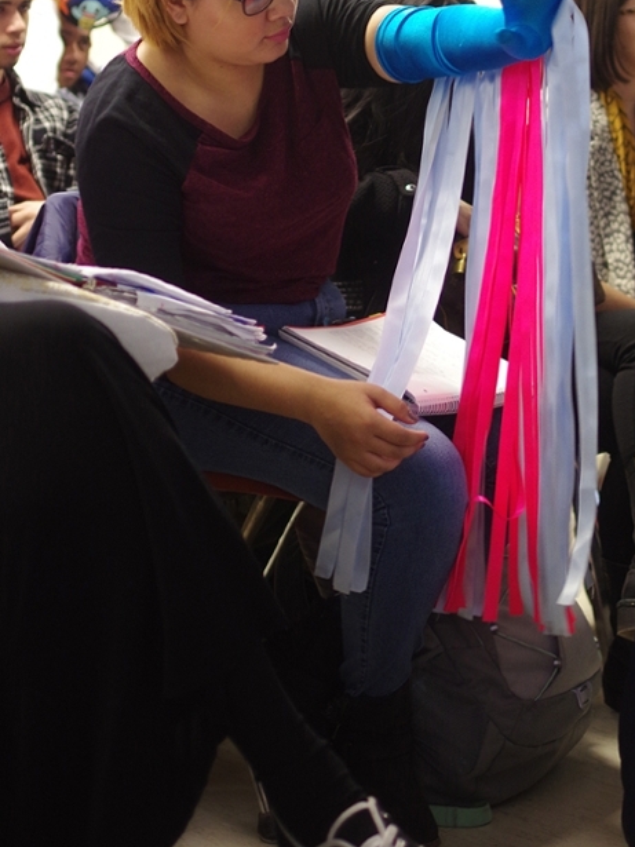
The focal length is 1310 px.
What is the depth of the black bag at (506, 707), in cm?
162.1
